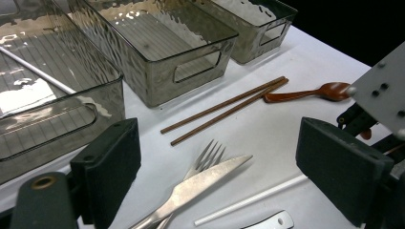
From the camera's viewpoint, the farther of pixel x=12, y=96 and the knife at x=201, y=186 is pixel x=12, y=96.
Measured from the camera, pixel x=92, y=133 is 22 centimeters away.
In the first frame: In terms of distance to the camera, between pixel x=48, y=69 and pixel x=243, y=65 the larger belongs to pixel x=243, y=65.
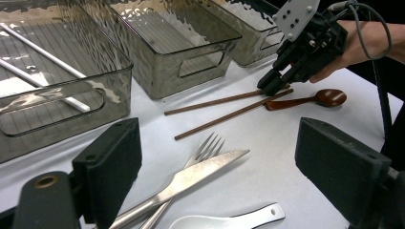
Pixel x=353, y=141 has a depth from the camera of 7 centimeters.
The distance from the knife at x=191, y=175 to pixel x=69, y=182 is 17 centimeters.
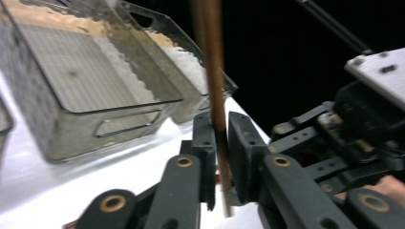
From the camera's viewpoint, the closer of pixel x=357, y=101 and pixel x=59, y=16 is pixel x=357, y=101.
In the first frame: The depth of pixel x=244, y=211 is 21 centimeters.
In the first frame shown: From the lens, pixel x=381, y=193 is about 6 centimeters away.
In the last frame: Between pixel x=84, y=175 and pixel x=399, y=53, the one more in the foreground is pixel x=399, y=53.
